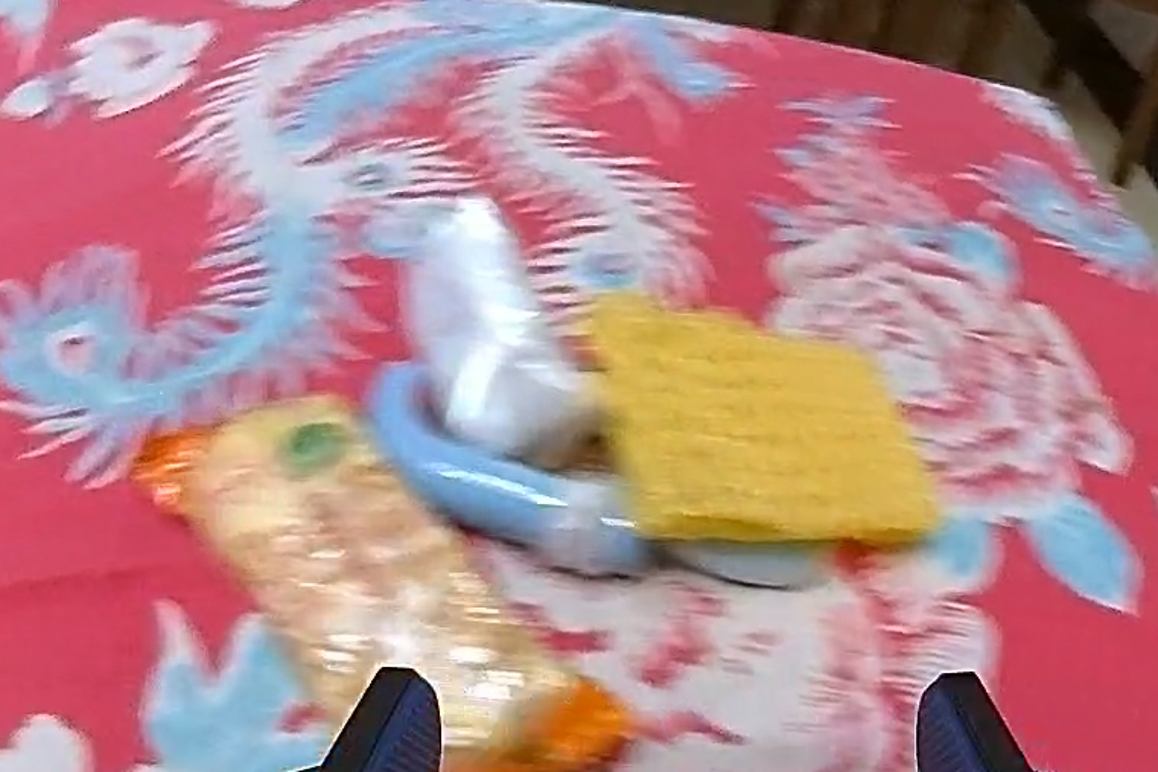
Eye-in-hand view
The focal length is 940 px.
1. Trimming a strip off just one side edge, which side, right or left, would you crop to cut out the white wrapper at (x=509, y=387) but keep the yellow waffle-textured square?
left
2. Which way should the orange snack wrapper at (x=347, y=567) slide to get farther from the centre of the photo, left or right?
left
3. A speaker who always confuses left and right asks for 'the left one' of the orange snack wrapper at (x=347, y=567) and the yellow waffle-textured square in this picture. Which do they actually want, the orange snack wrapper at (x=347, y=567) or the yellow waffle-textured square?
the yellow waffle-textured square
